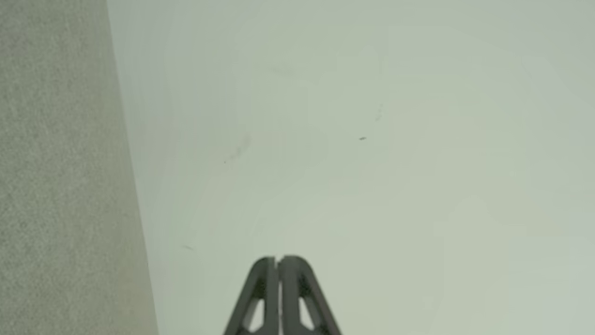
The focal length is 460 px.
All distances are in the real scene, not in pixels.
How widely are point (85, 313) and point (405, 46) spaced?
1.324ft

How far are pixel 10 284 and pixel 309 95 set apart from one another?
39.0 cm

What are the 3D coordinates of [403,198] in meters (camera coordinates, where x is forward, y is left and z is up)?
(0.569, -0.126, -0.038)

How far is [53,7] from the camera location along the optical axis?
24.4 cm

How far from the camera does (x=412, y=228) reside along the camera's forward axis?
1.914ft

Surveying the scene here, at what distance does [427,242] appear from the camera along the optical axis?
58.8cm

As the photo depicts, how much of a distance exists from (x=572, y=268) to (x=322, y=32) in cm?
42.1

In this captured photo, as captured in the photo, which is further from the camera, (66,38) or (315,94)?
(315,94)

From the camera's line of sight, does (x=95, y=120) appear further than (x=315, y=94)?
No

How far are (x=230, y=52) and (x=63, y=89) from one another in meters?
0.285

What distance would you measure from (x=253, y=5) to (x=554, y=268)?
18.79 inches

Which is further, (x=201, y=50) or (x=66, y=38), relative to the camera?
(x=201, y=50)

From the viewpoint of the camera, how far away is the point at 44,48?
234 mm

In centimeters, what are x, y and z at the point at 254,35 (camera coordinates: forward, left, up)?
(51.1, 4.8, 14.3)

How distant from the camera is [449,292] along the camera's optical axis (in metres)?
0.607

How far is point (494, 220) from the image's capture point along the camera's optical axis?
572 millimetres

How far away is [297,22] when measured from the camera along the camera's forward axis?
504 millimetres

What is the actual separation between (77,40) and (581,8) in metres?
0.466

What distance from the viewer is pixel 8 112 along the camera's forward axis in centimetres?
20.1

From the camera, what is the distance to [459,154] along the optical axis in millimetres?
542

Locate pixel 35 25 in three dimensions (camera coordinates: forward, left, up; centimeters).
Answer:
(22.6, 13.1, 7.1)
